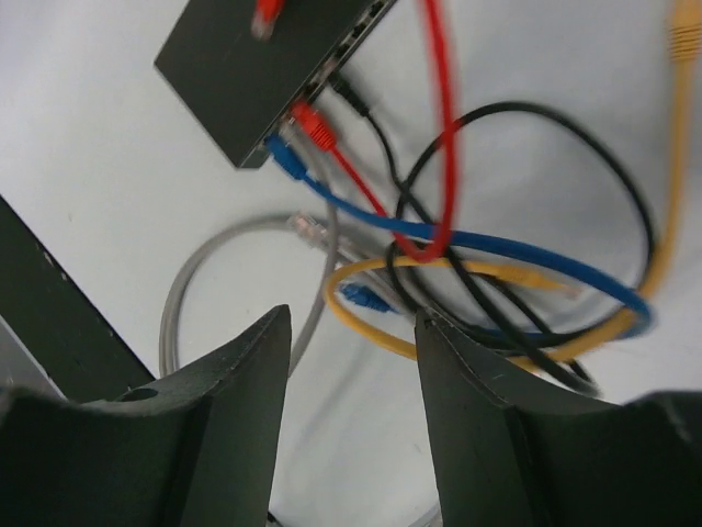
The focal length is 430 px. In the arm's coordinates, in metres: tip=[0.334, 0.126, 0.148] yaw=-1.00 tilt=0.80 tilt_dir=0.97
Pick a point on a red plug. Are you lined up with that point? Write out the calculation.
Red plug: pixel (313, 123)
Where the gripper would land if lowered straight down: (432, 262)
Gap right in the picture ~ -0.074 m
Gap up in the picture ~ 0.085 m
Picture right, in the arm's axes = (cos(yaw), sin(yaw)) = (cos(-1.00), sin(-1.00)) = (0.540, -0.841)
Picture up, in the arm's axes = (-sin(yaw), cos(yaw)) = (0.841, 0.540)
Move = gap right * picture right + gap up * picture up = -0.074 * (0.540, -0.841) + 0.085 * (0.841, 0.540) = (0.032, 0.108) m
Goal = tip + move = (0.334, 0.126) + (0.032, 0.108) = (0.366, 0.234) m
Distance to move = sqrt(0.032**2 + 0.108**2) = 0.113 m
Lined up (within 0.02 m)? 0.113 >= 0.02, so no
